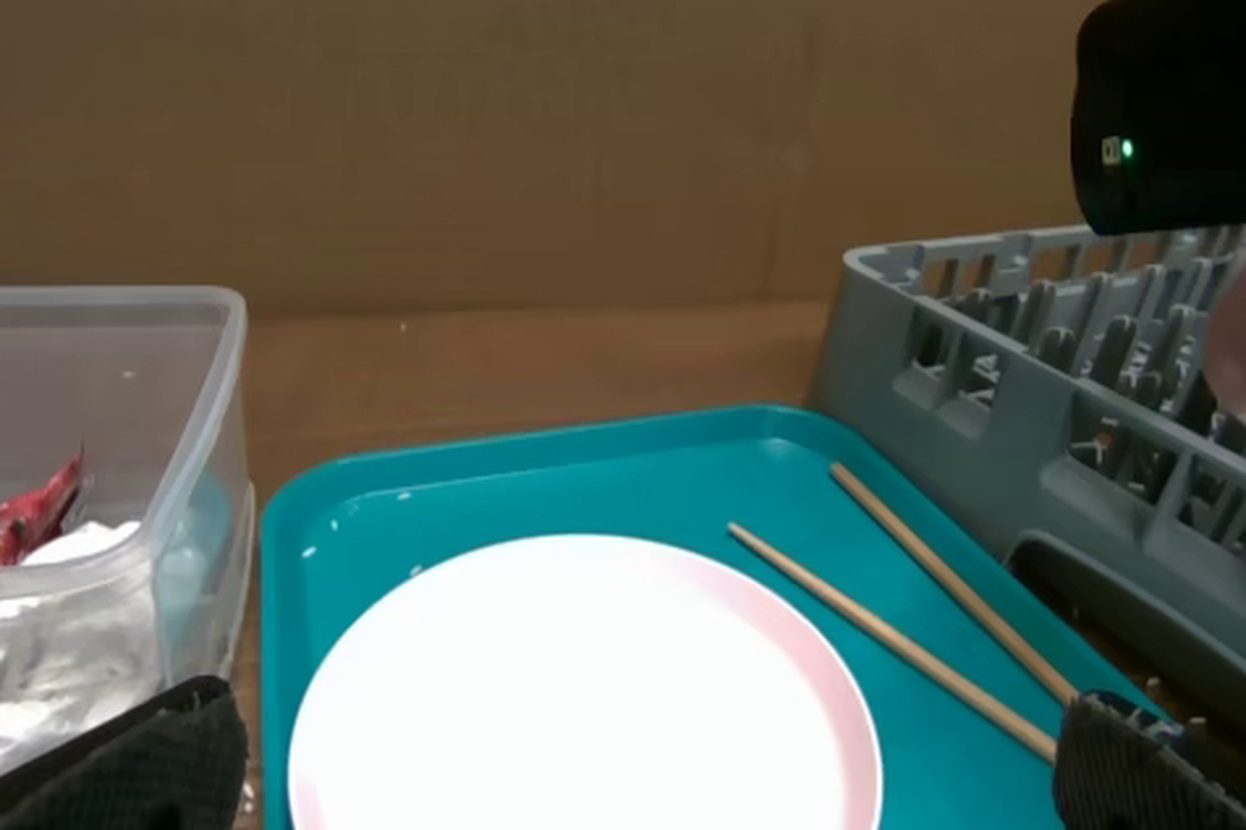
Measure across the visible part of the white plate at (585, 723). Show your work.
Physical span ≈ 18.7 cm
Edges: (299, 714), (870, 714)
Apparent span = 870 - 299 = 571 px
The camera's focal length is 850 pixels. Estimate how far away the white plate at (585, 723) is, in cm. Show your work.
Distance from the camera = focal length * physical span / apparent span = 850 * 18.7 / 571 = 27.8 cm
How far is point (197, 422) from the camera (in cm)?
26.1
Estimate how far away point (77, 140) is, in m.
0.497
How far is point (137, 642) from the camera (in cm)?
22.2
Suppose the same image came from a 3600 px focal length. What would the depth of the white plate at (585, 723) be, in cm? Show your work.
Distance from the camera = focal length * physical span / apparent span = 3600 * 18.7 / 571 = 117.9 cm
